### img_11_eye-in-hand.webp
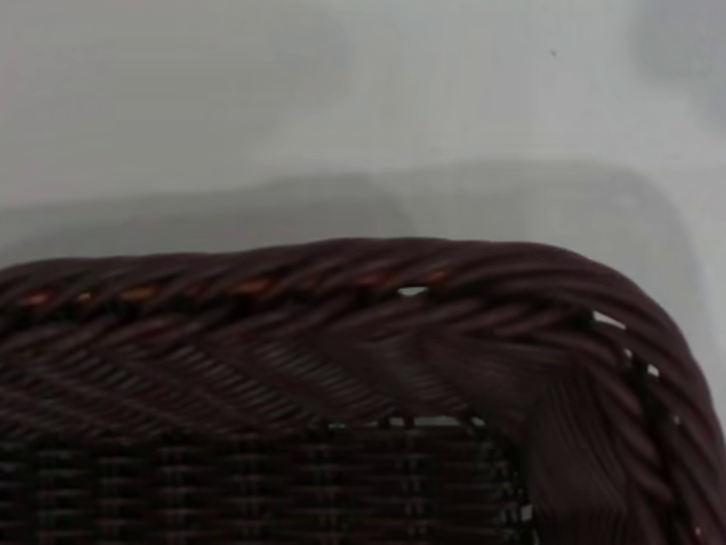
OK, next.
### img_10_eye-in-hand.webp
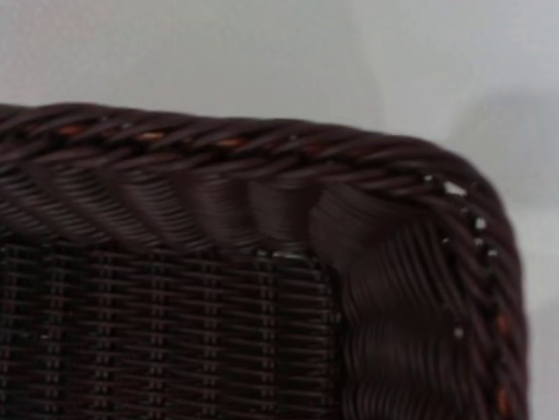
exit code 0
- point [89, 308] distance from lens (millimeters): 234
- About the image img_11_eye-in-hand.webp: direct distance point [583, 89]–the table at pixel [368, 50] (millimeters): 65
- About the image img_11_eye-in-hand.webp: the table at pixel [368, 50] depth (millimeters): 269
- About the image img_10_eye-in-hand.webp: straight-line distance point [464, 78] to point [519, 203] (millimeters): 59
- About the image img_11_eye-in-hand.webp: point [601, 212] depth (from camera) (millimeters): 244
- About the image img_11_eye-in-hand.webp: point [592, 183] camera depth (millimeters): 246
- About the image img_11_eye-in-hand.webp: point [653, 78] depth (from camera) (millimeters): 247
